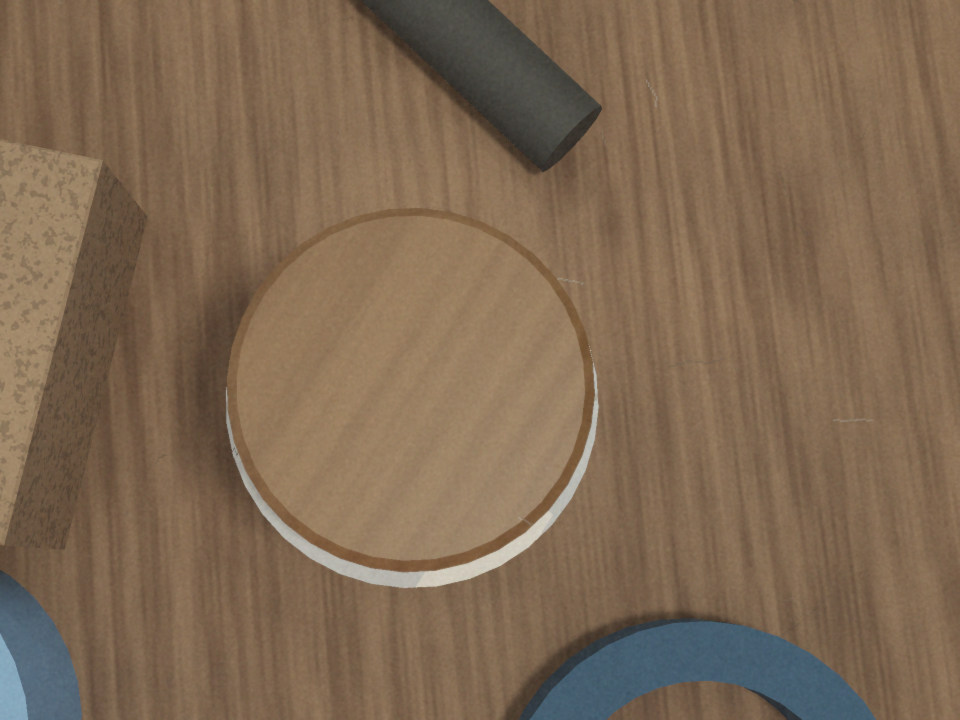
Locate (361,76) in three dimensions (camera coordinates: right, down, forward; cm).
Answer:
(-3.5, -8.3, 39.5)

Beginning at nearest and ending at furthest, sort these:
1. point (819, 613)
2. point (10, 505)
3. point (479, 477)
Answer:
point (479, 477)
point (10, 505)
point (819, 613)

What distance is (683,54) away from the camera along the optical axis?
40.0 cm

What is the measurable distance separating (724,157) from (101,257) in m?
0.18

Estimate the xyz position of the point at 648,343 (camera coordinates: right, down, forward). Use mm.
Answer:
(48, -5, 386)

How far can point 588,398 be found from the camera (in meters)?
0.24

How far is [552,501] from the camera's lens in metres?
0.23

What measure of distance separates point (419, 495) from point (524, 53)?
17.8 cm

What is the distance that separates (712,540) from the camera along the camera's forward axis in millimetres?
377

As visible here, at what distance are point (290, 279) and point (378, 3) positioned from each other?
0.544ft

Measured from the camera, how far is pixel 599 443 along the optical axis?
0.38 metres

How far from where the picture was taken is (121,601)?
1.210ft

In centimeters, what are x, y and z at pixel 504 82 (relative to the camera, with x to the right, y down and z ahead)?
(0.7, -7.7, 37.1)

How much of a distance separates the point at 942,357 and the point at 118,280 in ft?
0.77

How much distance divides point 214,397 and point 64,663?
3.21 inches

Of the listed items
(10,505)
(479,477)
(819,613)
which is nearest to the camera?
(479,477)

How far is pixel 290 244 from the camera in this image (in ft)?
1.27

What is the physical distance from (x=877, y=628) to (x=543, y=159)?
161 mm

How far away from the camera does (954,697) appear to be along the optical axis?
1.224 ft

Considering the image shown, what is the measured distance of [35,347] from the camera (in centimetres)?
32.3

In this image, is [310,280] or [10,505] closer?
[310,280]

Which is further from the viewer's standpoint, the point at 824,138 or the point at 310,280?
the point at 824,138

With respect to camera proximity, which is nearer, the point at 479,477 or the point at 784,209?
the point at 479,477
